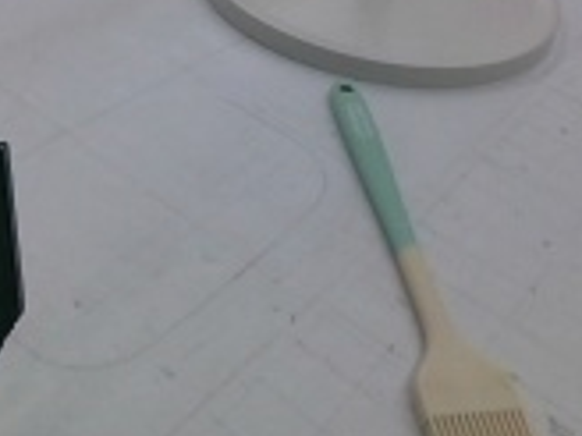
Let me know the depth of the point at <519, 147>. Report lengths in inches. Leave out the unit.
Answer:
13.8
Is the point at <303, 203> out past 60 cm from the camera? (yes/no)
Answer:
no
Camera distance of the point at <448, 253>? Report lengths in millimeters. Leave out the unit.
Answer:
295
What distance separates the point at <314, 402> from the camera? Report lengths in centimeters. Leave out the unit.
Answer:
23.9
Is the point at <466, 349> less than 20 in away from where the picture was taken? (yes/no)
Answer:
yes
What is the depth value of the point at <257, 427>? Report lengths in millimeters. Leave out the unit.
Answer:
230
